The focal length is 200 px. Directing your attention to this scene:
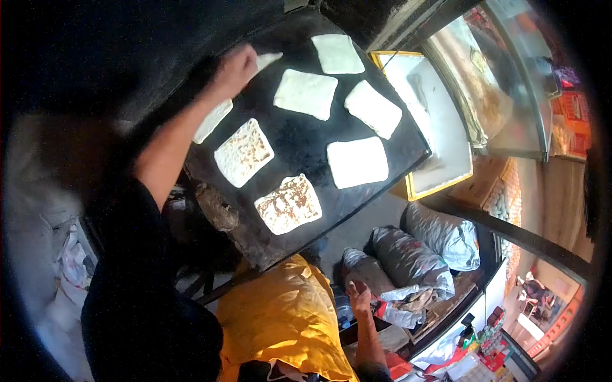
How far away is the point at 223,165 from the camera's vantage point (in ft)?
1.550

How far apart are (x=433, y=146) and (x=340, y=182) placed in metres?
0.777

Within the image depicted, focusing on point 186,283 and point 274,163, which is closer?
point 274,163

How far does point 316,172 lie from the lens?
482mm

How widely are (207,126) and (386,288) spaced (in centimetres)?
102.4

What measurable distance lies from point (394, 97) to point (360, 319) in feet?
2.085

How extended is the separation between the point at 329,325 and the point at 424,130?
102.0cm

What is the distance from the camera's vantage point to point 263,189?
0.487 metres

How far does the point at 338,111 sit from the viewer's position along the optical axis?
452 mm

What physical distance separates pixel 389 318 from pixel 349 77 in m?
1.161

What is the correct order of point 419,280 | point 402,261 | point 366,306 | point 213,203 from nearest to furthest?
point 213,203 < point 366,306 < point 419,280 < point 402,261

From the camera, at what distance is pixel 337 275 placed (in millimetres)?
1298

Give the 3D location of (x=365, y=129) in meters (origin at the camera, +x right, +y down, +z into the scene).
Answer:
(0.162, -0.164, 0.460)

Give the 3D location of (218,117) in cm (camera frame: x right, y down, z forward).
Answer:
(-21.6, -19.9, 45.2)

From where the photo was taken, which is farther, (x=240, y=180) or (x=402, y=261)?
(x=402, y=261)

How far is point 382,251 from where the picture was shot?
1113mm

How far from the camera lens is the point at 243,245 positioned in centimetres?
52.2

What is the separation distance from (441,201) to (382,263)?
1.884ft

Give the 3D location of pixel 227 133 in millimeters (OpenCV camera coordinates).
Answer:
(-186, -154, 456)

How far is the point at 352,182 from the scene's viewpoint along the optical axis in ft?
1.563

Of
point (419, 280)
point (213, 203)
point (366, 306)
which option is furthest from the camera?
point (419, 280)

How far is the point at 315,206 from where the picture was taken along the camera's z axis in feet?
1.591

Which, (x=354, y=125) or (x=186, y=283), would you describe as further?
(x=186, y=283)
